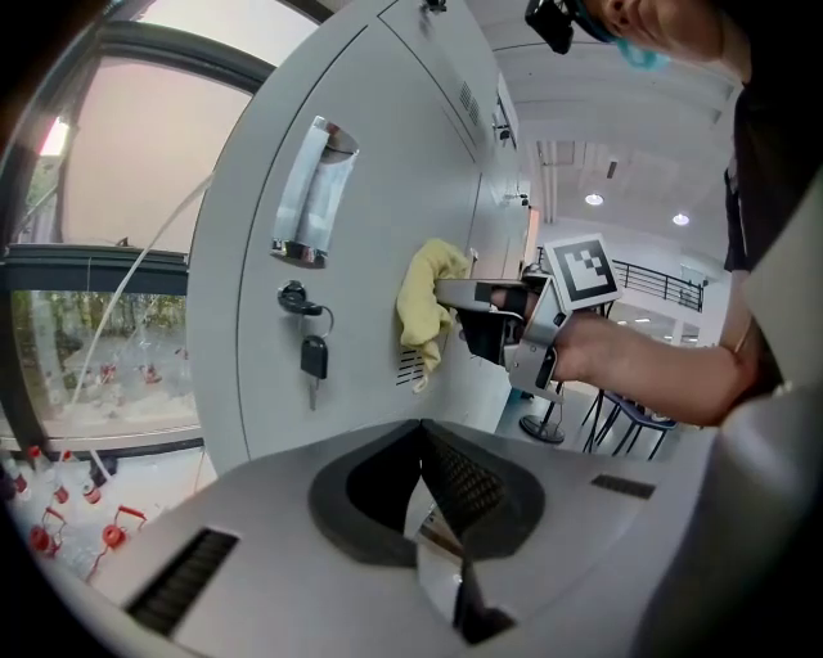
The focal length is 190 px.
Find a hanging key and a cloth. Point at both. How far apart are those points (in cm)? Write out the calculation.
Hanging key: at (311, 359), depth ≈ 11.2 cm
Cloth: at (425, 307), depth ≈ 18.8 cm
Offset across the image ≈ 8.4 cm
Depth offset = 18.8 − 11.2 = 7.6 cm
Straight-line distance = √(offset across the image² + depth offset²) = √(8.4² + 7.6²) = 11.3 cm
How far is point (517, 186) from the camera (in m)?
0.529
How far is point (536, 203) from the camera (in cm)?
453.2
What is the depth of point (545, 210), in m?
4.554
